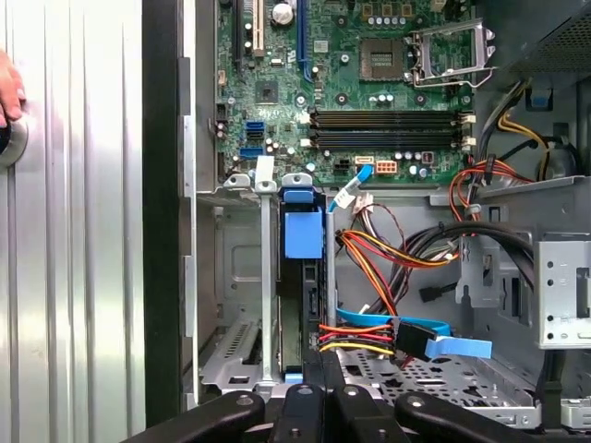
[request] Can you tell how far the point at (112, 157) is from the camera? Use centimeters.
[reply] It's about 36.8cm away.
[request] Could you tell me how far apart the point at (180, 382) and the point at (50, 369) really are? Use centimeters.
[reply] ~26.6cm
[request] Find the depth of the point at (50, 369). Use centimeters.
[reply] 37.0cm, roughly.
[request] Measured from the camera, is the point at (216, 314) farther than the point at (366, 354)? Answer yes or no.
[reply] Yes.
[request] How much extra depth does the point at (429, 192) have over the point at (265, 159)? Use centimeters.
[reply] The point at (429, 192) sits 6.4cm further back.
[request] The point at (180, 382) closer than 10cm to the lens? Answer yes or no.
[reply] No.
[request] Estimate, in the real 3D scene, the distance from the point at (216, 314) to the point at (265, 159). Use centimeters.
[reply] Roughly 15.7cm in a straight line.
